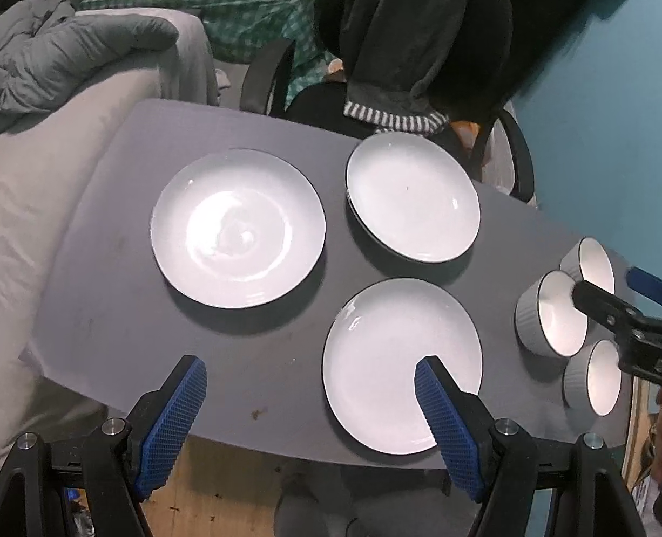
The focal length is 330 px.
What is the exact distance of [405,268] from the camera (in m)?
0.351

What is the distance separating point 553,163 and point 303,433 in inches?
34.19

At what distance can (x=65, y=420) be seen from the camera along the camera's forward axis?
438 mm

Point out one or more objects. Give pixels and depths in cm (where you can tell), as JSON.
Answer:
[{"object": "grey table", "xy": [117, 285], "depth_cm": 27.9}, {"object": "blue wall", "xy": [635, 96]}, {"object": "wood floor", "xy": [214, 490], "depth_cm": 69.9}, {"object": "grey duvet", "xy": [27, 82]}, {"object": "black office chair", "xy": [491, 24], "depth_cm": 48.2}]

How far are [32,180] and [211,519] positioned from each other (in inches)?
38.09

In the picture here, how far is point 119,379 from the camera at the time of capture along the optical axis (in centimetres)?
25.3

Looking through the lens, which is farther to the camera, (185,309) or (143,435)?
(185,309)

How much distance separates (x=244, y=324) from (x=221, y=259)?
66 mm

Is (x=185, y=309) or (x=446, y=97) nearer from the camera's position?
(x=185, y=309)

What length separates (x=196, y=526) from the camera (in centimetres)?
65.3

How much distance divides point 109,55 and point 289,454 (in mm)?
928

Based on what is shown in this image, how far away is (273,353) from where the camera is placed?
0.296 m

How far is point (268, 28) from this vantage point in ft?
3.507

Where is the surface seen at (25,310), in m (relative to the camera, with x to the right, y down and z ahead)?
(-0.545, 0.076, 0.401)

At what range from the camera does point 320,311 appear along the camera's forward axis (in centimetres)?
31.7

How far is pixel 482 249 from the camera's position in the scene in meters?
0.385

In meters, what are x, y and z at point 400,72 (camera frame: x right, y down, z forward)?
(0.157, -0.424, 0.621)

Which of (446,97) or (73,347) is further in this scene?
(446,97)
